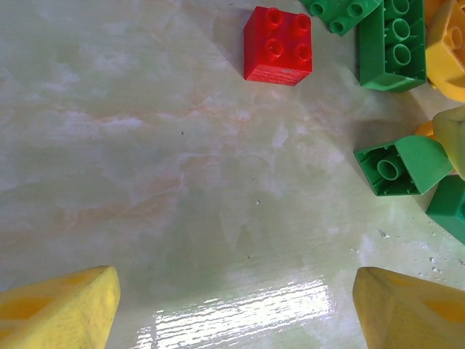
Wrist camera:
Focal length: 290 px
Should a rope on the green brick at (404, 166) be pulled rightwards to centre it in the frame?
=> No
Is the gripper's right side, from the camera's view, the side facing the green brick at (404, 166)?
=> Yes
